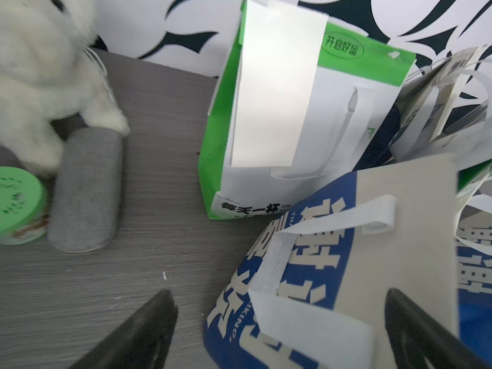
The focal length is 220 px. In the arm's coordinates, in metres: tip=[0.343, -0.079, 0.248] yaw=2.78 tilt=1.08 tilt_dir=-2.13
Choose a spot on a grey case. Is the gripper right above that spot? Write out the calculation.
Grey case: pixel (86, 191)
Spot straight below the gripper: (218, 318)
Gap right in the image: about -0.164 m
Gap up in the image: about 0.115 m
Image right, in the arm's axes = (cos(yaw), sin(yaw)) = (cos(2.78), sin(2.78)) = (-0.935, 0.354)
Image up, in the arm's axes = (-sin(yaw), cos(yaw)) = (-0.354, -0.935)
Move = gap right * image right + gap up * image up = -0.164 * (-0.935, 0.354) + 0.115 * (-0.354, -0.935) = (0.113, -0.166) m
Goal = tip + move = (0.343, -0.079) + (0.113, -0.166) = (0.456, -0.245) m
Length of the move = sqrt(0.113^2 + (-0.166)^2) = 0.201 m
Lined up (within 0.02 m)? 0.201 >= 0.02, so no
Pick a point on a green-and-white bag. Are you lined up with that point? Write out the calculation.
Green-and-white bag: pixel (339, 133)
Spot straight below the gripper: (218, 318)
Gap right in the image: about 0.090 m
Gap up in the image: about 0.161 m
Image right, in the arm's axes = (cos(yaw), sin(yaw)) = (cos(2.78), sin(2.78)) = (-0.935, 0.354)
Image up, in the arm's axes = (-sin(yaw), cos(yaw)) = (-0.354, -0.935)
Move = gap right * image right + gap up * image up = 0.090 * (-0.935, 0.354) + 0.161 * (-0.354, -0.935) = (-0.141, -0.119) m
Goal = tip + move = (0.343, -0.079) + (-0.141, -0.119) = (0.202, -0.198) m
Length of the move = sqrt((-0.141)^2 + (-0.119)^2) = 0.185 m
Lined up (within 0.02 m)? 0.185 >= 0.02, so no
